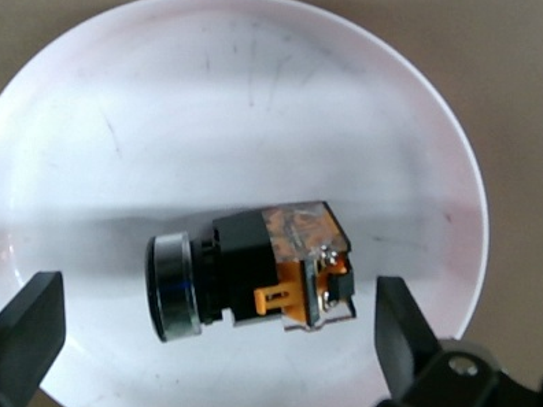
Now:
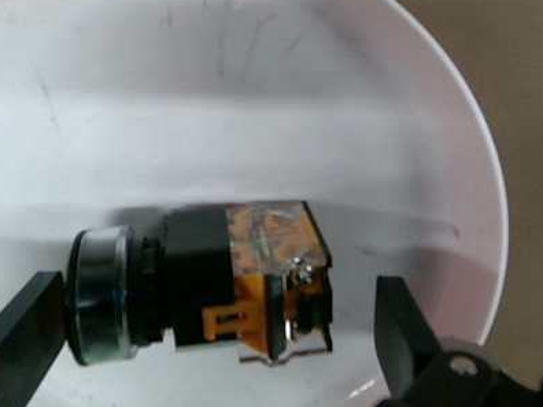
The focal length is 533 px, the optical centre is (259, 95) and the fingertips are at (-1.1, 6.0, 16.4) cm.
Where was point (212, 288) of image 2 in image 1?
[260, 274]
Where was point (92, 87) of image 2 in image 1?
[148, 121]
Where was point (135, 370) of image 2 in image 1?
[197, 347]
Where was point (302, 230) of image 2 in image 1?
[325, 224]
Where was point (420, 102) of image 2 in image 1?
[411, 117]
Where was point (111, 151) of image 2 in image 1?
[166, 171]
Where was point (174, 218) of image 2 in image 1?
[223, 223]
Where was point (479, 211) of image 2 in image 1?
[463, 201]
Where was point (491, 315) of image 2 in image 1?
[479, 284]
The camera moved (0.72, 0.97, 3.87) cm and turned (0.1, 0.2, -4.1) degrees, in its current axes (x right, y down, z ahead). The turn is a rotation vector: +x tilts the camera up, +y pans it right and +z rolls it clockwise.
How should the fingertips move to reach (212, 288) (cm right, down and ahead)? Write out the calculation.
Same point in image 1: (260, 274)
Lens distortion: small
Without the rotation = (260, 274) rotated by (-0.1, -0.2, 4.1) degrees = (245, 275)
Shift in x = 245 - 212 = 33 px
Pixels from centre = 245 - 259 = -14 px
Depth = (focal length · move right - pixels from centre · move ahead) / shift = (533 · 0.72 - (-14) · 3.87) / 33 = (383.76 - (-54.18)) / 33 = 437.94 / 33 = 13.3 cm
Right of the camera = (x - centre x) · depth / focal length = (212 - 259) · 13.3 / 533 = -1.2 cm
Down from the camera = (y - centre y) · depth / focal length = (288 - 95) · 13.3 / 533 = 4.8 cm
Offset = (right, down, depth) - fingertips = (-1.2, 4.8, 13.3) - (-1.1, 6.0, 16.4) = (-0.1, -1.2, -3.1) cm
Would closing now pinch that exact spot? maybe
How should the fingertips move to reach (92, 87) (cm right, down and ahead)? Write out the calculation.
Same point in image 1: (148, 121)
Lens distortion: small
Without the rotation = (148, 121) rotated by (-0.1, -0.2, 4.1) degrees = (144, 114)
Shift in x = 144 - 92 = 52 px
Pixels from centre = 144 - 259 = -115 px
Depth = (focal length · move right - pixels from centre · move ahead) / shift = (533 · 0.72 - (-115) · 3.87) / 52 = (383.76 - (-445.05)) / 52 = 828.81 / 52 = 15.9 cm
Right of the camera = (x - centre x) · depth / focal length = (92 - 259) · 15.9 / 533 = -5.0 cm
Down from the camera = (y - centre y) · depth / focal length = (87 - 95) · 15.9 / 533 = -0.2 cm
Offset = (right, down, depth) - fingertips = (-5.0, -0.2, 15.9) - (-1.1, 6.0, 16.4) = (-3.9, -6.2, -0.5) cm
Would closing now pinch that exact spot? no
